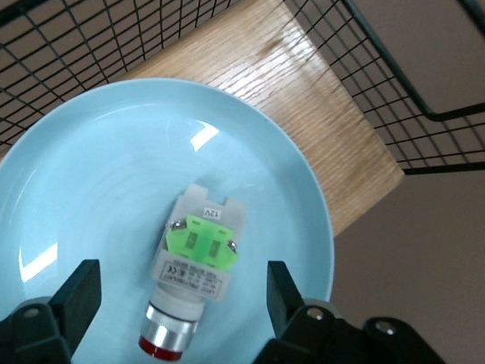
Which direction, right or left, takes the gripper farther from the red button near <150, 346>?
right
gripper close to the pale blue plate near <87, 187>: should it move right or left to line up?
left
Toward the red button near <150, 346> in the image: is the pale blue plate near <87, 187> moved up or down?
down
